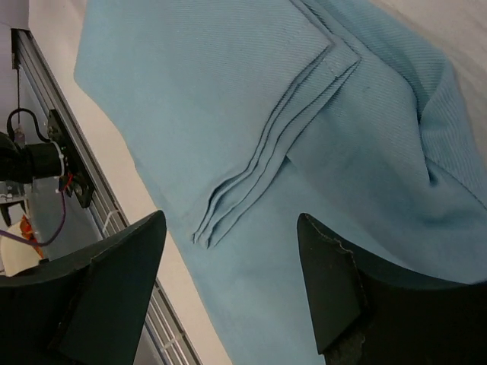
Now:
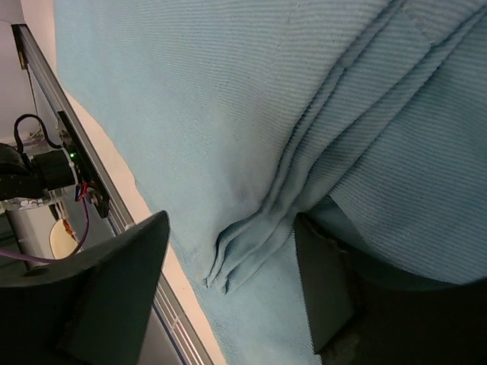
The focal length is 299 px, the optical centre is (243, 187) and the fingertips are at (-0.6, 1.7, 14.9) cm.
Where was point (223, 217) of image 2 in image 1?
[215, 181]
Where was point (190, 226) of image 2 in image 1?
[184, 196]
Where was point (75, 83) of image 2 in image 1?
[92, 84]
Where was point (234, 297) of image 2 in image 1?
[214, 249]
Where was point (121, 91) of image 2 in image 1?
[137, 92]
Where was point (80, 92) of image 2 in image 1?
[95, 91]
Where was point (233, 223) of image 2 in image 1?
[224, 181]
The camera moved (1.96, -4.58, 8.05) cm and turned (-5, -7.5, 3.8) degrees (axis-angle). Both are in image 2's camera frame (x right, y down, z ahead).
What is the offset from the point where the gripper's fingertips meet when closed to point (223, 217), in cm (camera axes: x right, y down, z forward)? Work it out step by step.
Same point in image 1: (215, 181)
Lens distortion: small
Without the rotation = (215, 181) rotated by (5, 7.5, -3.8) degrees = (253, 155)
Disparity in y = 155 − 217 = -62 px
Pixels from centre = 155 − 187 = -32 px
Depth = (focal length × move down − pixels from centre × move ahead) / disparity = (299 × (-4.58) − (-32) × 8.05) / (-62) = (-1369.42 − (-257.6)) / (-62) = -1111.82 / (-62) = 17.9 cm
Right of the camera = (x − centre x) × depth / focal length = (223 − 243) × 17.9 / 299 = -1.2 cm
Down from the camera = (y − centre y) × depth / focal length = (217 − 187) × 17.9 / 299 = 1.8 cm
From the fingertips = (right, down, depth) − fingertips = (-1.2, 1.8, 17.9) − (-0.6, 1.7, 14.9) = (-0.6, 0.1, 3.0) cm
Would closing now pinch that exact spot? no
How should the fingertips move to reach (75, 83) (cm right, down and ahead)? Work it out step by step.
Same point in image 1: (92, 84)
Lens distortion: small
Without the rotation = (92, 84) rotated by (5, 7.5, -3.8) degrees = (127, 70)
Disparity in x = 127 − 75 = 52 px
Pixels from centre = 127 − 243 = -116 px
Depth = (focal length × move right − pixels from centre × move ahead) / disparity = (299 × 1.96 − (-116) × 8.05) / 52 = (586.04 − (-933.8)) / 52 = 1519.84 / 52 = 29.2 cm
Right of the camera ≈ -16.6 cm
Down from the camera ≈ -10.3 cm
From the fingertips = (right, down, depth) − fingertips = (-16.6, -10.3, 29.2) − (-0.6, 1.7, 14.9) = (-16.0, -12.0, 14.3) cm
Would closing now pinch that exact spot? no
